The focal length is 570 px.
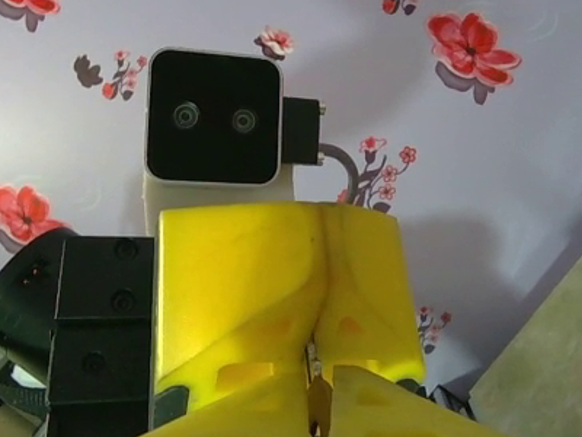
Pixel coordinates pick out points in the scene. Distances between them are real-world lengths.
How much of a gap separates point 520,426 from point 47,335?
1.479 feet

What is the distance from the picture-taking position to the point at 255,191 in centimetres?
18.2

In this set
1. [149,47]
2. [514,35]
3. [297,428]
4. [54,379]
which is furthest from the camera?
[149,47]

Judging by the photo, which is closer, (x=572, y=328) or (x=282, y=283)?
(x=282, y=283)

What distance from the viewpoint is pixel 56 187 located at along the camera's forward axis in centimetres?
74.3

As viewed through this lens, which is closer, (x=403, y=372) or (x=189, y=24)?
(x=403, y=372)

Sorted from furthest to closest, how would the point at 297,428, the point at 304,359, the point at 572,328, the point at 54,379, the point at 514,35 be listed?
the point at 514,35 → the point at 572,328 → the point at 54,379 → the point at 304,359 → the point at 297,428

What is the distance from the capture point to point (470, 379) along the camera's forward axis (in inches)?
28.20

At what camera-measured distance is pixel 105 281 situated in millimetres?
156

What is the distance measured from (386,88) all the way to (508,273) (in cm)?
27.1

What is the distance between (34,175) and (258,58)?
2.134 ft

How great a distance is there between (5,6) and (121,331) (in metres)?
0.706

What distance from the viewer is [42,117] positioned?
2.391 ft

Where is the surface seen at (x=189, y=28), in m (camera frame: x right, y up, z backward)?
(-0.125, 0.234, -0.687)

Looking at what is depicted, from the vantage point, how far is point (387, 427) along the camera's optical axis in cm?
7.3

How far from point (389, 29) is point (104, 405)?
602 millimetres

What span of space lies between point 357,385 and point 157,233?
4.5 centimetres

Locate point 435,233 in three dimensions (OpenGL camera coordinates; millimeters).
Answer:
(178, -18, -694)

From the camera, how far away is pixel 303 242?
0.290 feet

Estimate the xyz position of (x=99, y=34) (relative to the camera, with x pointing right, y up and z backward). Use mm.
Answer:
(-240, 231, -701)

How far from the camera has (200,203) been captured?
180 millimetres

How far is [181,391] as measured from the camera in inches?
3.70

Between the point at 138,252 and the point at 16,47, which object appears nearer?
the point at 138,252
